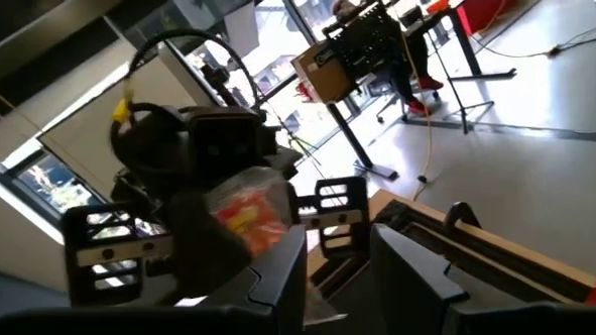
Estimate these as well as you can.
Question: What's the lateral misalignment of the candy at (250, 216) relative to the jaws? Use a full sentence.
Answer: For the fingers to line up with the candy at (250, 216), the hand should shift 0.03 meters to the left.

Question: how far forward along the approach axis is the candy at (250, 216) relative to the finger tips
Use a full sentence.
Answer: The remaining forward travel before the fingers are even with the candy at (250, 216) is 0.02 meters.

